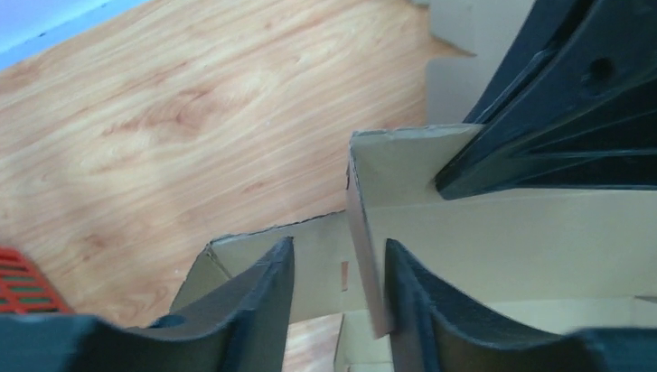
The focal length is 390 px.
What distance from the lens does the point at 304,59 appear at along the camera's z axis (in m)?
0.43

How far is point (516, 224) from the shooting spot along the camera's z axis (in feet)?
0.67

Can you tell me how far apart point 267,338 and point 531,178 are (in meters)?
0.11

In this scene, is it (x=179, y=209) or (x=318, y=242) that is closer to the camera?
(x=318, y=242)

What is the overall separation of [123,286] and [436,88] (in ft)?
1.27

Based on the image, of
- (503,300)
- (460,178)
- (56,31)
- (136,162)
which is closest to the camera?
(460,178)

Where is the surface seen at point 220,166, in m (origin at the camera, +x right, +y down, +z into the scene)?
(-0.114, -0.020, 0.422)

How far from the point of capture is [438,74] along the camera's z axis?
400 millimetres

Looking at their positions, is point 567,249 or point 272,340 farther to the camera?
point 567,249

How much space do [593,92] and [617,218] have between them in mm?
155

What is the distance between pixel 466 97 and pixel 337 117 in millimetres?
135

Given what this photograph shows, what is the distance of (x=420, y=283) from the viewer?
0.316 ft

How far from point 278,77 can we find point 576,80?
1.215ft

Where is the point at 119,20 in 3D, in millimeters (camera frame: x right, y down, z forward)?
(-243, -193, 468)

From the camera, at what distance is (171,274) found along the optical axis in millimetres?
409

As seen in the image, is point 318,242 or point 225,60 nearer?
point 318,242

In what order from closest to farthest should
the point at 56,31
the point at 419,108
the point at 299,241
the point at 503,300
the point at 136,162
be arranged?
1. the point at 299,241
2. the point at 503,300
3. the point at 419,108
4. the point at 136,162
5. the point at 56,31

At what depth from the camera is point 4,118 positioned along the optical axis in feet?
1.52

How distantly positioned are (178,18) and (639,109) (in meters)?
0.47

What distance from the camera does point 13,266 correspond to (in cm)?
39.1

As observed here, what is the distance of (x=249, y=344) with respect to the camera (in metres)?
0.07

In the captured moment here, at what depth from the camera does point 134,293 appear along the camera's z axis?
0.41 meters

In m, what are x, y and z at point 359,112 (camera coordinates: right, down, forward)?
(0.033, -0.077, 0.414)
